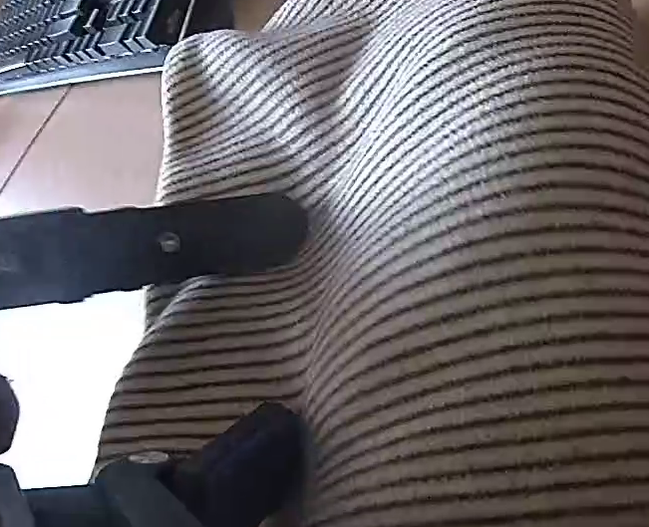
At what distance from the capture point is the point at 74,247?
0.15 m

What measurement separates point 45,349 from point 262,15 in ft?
0.69

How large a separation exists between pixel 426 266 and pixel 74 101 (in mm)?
451

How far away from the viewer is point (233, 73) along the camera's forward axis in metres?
0.20

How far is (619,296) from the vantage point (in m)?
0.10

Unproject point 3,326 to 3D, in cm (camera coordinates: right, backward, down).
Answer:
(-18.5, -39.3, 3.5)

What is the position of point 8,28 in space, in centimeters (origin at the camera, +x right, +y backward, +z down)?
(-30.7, -62.9, -21.2)

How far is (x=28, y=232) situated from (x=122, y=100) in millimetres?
329

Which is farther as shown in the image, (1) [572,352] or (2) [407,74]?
(2) [407,74]

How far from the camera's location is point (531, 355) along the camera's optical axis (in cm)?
10.4

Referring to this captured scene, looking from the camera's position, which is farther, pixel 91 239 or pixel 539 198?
pixel 91 239

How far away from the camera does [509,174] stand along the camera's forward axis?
0.12 m

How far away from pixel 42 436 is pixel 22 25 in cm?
42.5

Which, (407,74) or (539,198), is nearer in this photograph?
(539,198)

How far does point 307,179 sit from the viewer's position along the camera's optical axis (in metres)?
0.17

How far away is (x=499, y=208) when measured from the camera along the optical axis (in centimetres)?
11.6

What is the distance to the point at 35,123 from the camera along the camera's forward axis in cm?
53.9

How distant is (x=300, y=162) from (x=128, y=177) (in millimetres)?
249

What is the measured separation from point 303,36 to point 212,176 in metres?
0.04

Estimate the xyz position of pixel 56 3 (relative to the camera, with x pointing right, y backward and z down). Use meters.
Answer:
(-0.222, -0.537, -0.199)

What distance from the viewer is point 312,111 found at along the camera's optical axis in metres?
0.17
